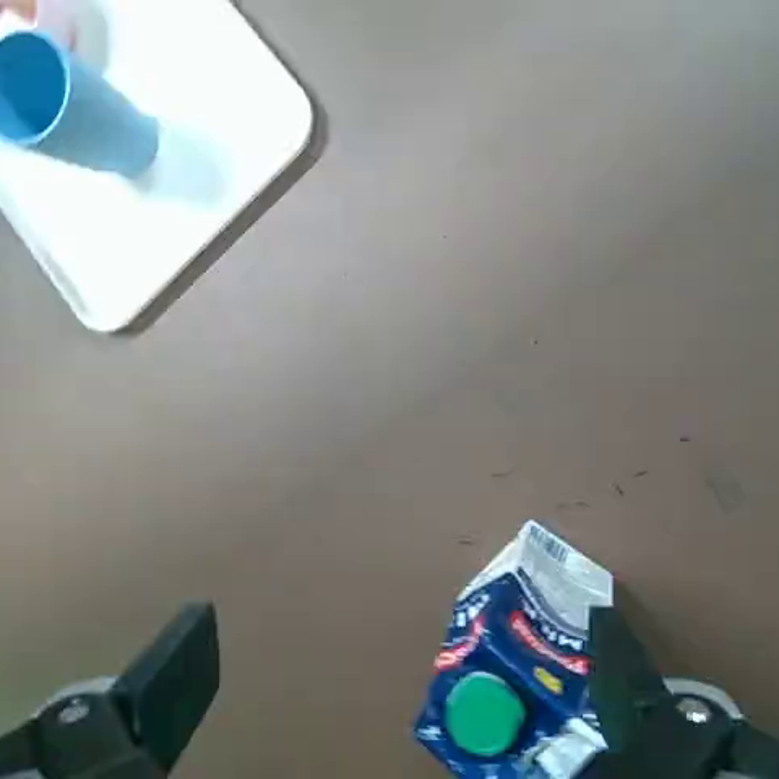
How far are the gripper fingertips from the upright milk carton at (515,667) (millimeters)?
139
